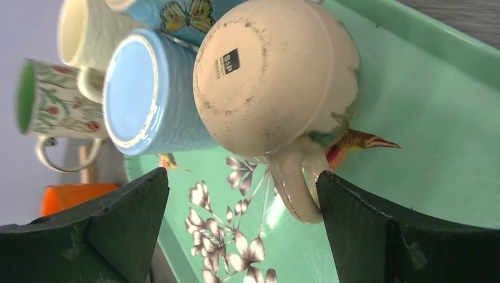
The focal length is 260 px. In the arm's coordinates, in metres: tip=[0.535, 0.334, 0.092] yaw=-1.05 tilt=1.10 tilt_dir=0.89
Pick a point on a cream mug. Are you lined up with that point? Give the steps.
Cream mug: pixel (283, 88)
Where the gripper would land, going straight down: (292, 174)
Gap right in the image ≈ 0.039 m (measured in the arm's xy plane; from this camera angle, the point appears left of the landing spot)
Gap up in the image ≈ 0.039 m
Image right, in the arm's axes = (cos(yaw), sin(yaw)) = (cos(-1.05), sin(-1.05)) = (0.498, -0.867)
Image up, in the arm's axes = (-sin(yaw), cos(yaw)) = (0.867, 0.498)
Move = gap right × image right + gap up × image up = 0.039 × (0.498, -0.867) + 0.039 × (0.867, 0.498) = (0.053, -0.014) m
New position = tip + move = (0.535, 0.334) + (0.053, -0.014) = (0.588, 0.320) m
Distance to move = √(0.053² + (-0.014)²) = 0.055 m
Lined up (within 0.02 m)? 0.055 ≥ 0.02, so no
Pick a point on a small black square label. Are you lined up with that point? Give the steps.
Small black square label: pixel (228, 62)
Where the gripper would land, going straight down: (292, 174)
Gap right in the image ≈ 0.011 m (measured in the arm's xy plane; from this camera angle, the point appears left of the landing spot)
Gap up in the image ≈ 0.057 m
Image right, in the arm's axes = (cos(yaw), sin(yaw)) = (cos(-1.05), sin(-1.05)) = (0.498, -0.867)
Image up, in the arm's axes = (-sin(yaw), cos(yaw)) = (0.867, 0.498)
Move = gap right × image right + gap up × image up = 0.011 × (0.498, -0.867) + 0.057 × (0.867, 0.498) = (0.055, 0.019) m
New position = tip + move = (0.535, 0.334) + (0.055, 0.019) = (0.590, 0.353) m
Distance to move = √(0.055² + 0.019²) = 0.058 m
Lined up (within 0.02 m)? 0.058 ≥ 0.02, so no
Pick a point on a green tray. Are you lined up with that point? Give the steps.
Green tray: pixel (424, 147)
Where the gripper would land, going straight down: (292, 174)
Gap right in the image ≈ 0.090 m
Gap up in the image ≈ 0.016 m
Image right, in the arm's axes = (cos(yaw), sin(yaw)) = (cos(-1.05), sin(-1.05)) = (0.498, -0.867)
Image up, in the arm's axes = (-sin(yaw), cos(yaw)) = (0.867, 0.498)
Move = gap right × image right + gap up × image up = 0.090 × (0.498, -0.867) + 0.016 × (0.867, 0.498) = (0.059, -0.070) m
New position = tip + move = (0.535, 0.334) + (0.059, -0.070) = (0.594, 0.264) m
Distance to move = √(0.059² + (-0.070)²) = 0.092 m
Lined up (within 0.02 m)? 0.092 ≥ 0.02, so no
